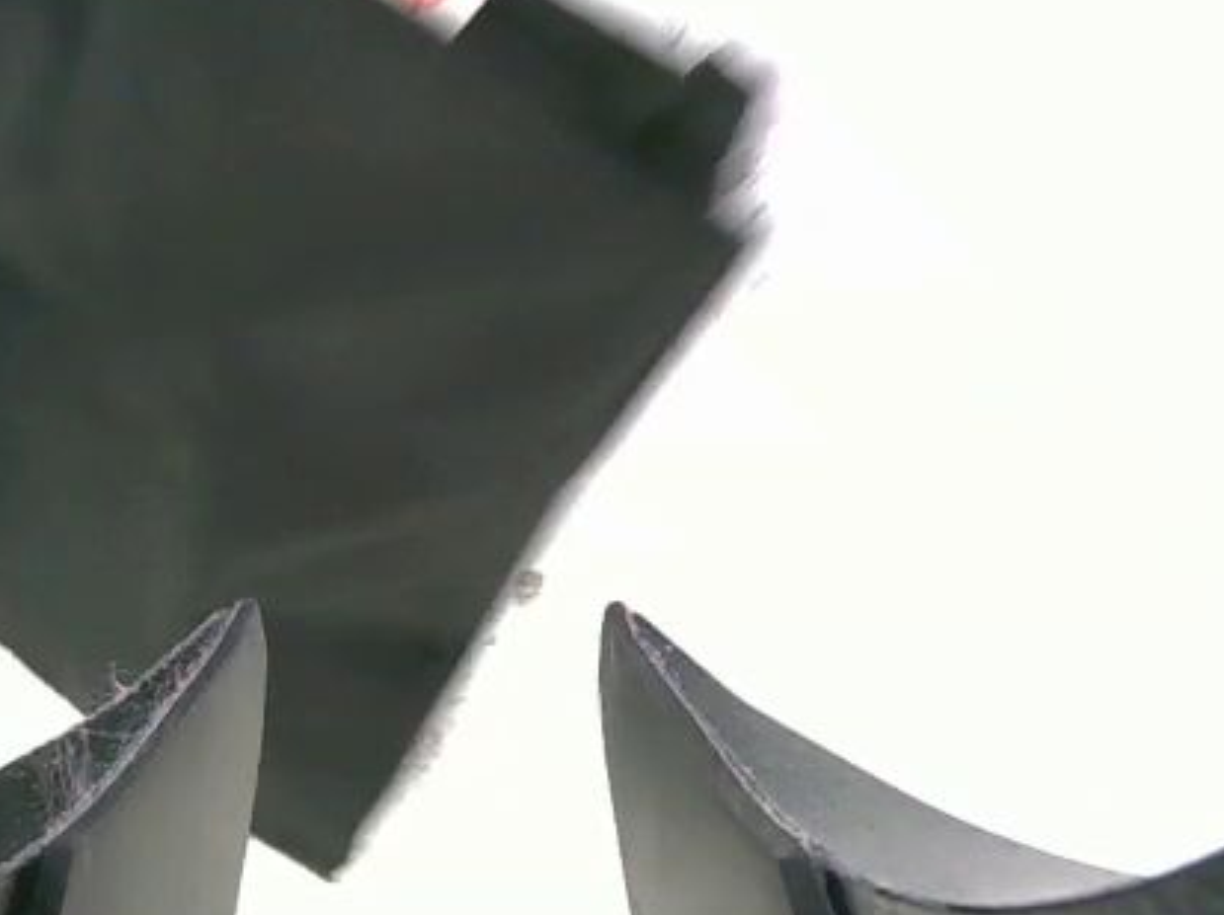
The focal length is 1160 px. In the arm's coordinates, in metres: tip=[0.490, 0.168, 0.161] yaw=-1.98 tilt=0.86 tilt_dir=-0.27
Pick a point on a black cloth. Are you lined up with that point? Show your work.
Black cloth: pixel (241, 285)
Where the gripper would land if lowered straight down: (521, 555)
Gap right in the image ≈ -0.069 m
Gap up in the image ≈ 0.067 m
Image right, in the arm's axes = (cos(yaw), sin(yaw)) = (cos(-1.98), sin(-1.98)) = (-0.398, -0.917)
Image up, in the arm's axes = (-sin(yaw), cos(yaw)) = (0.917, -0.398)
Move = gap right * image right + gap up * image up = -0.069 * (-0.398, -0.917) + 0.067 * (0.917, -0.398) = (0.089, 0.037) m
Target = tip + move = (0.490, 0.168) + (0.089, 0.037) = (0.579, 0.205) m
Distance to move = sqrt(0.089^2 + 0.037^2) = 0.096 m
Lined up (within 0.02 m)? 0.096 >= 0.02, so no
